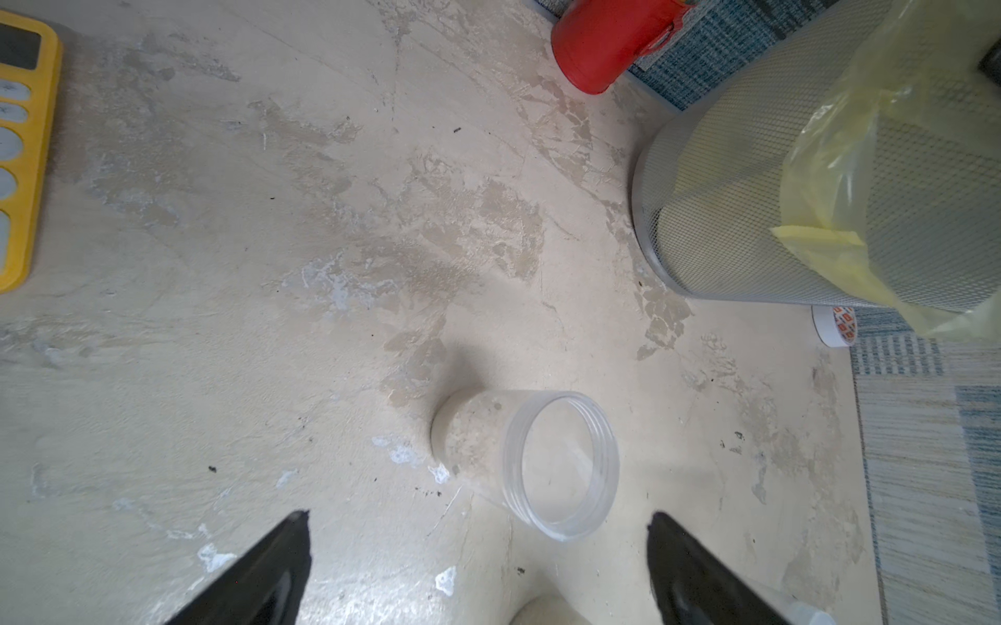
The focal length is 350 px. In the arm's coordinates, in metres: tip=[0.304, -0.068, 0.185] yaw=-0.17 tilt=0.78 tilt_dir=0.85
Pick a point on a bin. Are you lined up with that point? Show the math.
Bin: pixel (714, 217)
Where the gripper would land if lowered vertically: (372, 420)
Offset right in the image ≈ 0.287 m
Offset up in the image ≈ 0.163 m
Image right, in the arm's axes = (cos(yaw), sin(yaw)) = (cos(-0.17), sin(-0.17)) = (0.986, -0.169)
Image up, in the arm's axes = (-sin(yaw), cos(yaw)) = (0.169, 0.986)
Move = offset right × image right + offset up × image up = 0.287 × (0.986, -0.169) + 0.163 × (0.169, 0.986) = (0.311, 0.112) m
Target = tip + move = (0.304, -0.068) + (0.311, 0.112) = (0.615, 0.044) m
Length of the move = √(0.311² + 0.112²) = 0.331 m
Lined up (within 0.02 m)? 0.331 ≥ 0.02, so no
